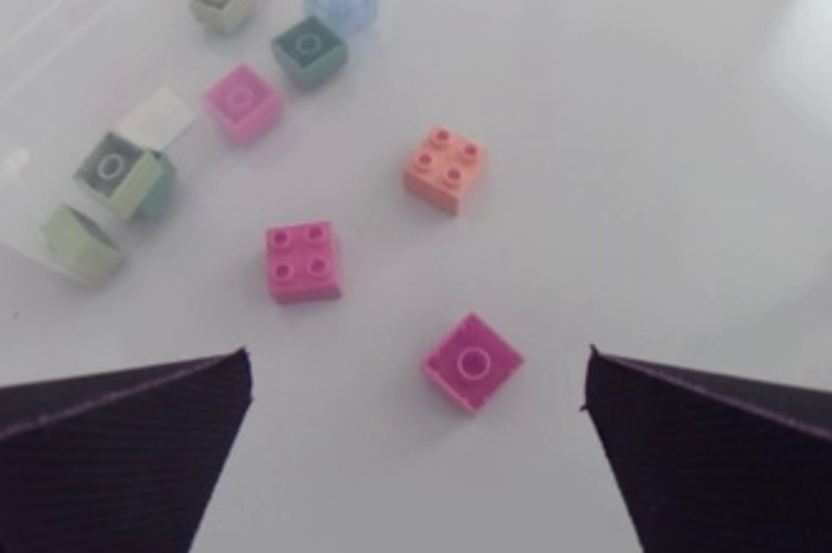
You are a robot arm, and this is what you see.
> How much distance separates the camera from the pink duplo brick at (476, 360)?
I'd say 236 mm.
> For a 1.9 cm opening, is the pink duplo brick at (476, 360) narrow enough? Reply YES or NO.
NO
